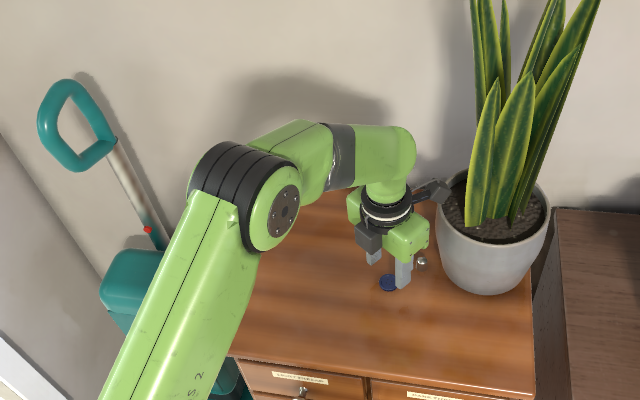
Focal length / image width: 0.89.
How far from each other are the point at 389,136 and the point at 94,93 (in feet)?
2.015

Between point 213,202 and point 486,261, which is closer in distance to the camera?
point 213,202

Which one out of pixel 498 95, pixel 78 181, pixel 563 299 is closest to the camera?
pixel 498 95

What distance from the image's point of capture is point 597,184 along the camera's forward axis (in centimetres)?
91.9

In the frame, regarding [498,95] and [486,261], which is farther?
[486,261]

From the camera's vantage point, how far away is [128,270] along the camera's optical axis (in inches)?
45.03

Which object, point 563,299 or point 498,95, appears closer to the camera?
point 498,95

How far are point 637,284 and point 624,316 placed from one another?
0.063 m

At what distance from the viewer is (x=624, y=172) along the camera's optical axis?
2.918 ft

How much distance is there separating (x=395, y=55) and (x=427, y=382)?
0.453 metres

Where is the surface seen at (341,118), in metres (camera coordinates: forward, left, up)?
(0.923, -0.035, 0.132)

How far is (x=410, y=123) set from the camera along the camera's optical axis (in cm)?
90.2

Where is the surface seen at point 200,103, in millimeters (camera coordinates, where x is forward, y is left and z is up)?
(961, 201, 163)

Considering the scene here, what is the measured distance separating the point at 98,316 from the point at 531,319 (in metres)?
1.142

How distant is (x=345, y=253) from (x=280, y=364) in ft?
0.649

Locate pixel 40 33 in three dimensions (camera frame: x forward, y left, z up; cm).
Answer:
(91.7, 44.9, 26.7)

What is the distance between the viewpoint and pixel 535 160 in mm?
644

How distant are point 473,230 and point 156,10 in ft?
1.814

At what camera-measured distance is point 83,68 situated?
3.134 feet

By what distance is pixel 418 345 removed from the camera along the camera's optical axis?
78.9cm

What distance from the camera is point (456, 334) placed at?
79.4 cm

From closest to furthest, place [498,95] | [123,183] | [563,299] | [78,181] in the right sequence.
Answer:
[498,95]
[563,299]
[123,183]
[78,181]

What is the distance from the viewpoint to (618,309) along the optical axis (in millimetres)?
820
